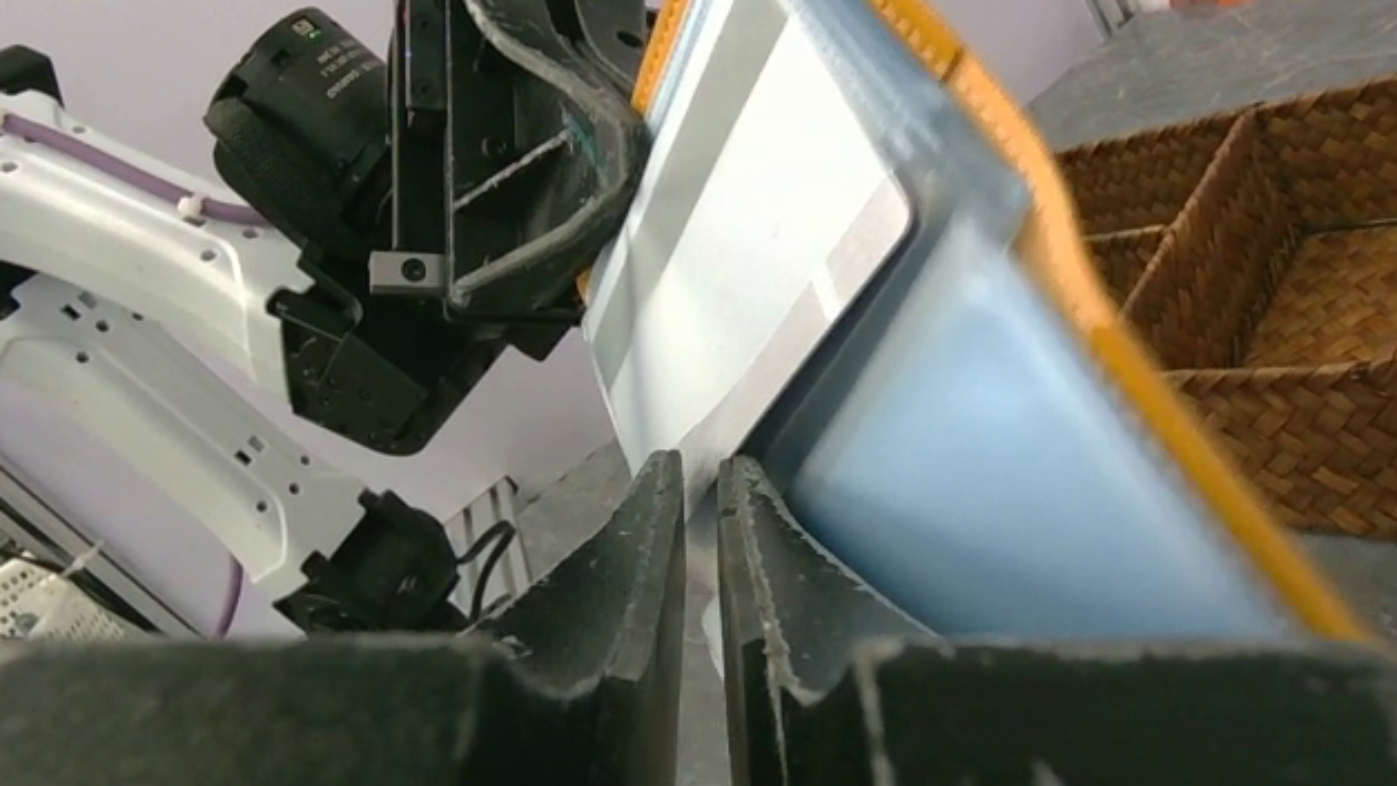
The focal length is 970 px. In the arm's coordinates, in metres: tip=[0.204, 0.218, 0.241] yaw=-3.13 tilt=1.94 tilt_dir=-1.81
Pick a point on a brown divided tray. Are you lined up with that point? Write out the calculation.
Brown divided tray: pixel (1342, 290)
Where the gripper would land, going straight down: (700, 467)
Error right in the image ≈ 0.197 m
Error up in the image ≈ 0.277 m
Image right, in the arm's axes = (cos(yaw), sin(yaw)) = (cos(-3.13), sin(-3.13)) = (-1.000, -0.012)
Image up, in the arm's axes = (-sin(yaw), cos(yaw)) = (0.012, -1.000)
Move = error right × image right + error up × image up = 0.197 × (-1.000, -0.012) + 0.277 × (0.012, -1.000) = (-0.194, -0.279) m
New position = tip + move = (0.204, 0.218) + (-0.194, -0.279) = (0.010, -0.061) m
Length of the move = √((-0.194)² + (-0.279)²) = 0.340 m
Lined up (within 0.02 m)? 0.340 ≥ 0.02, so no
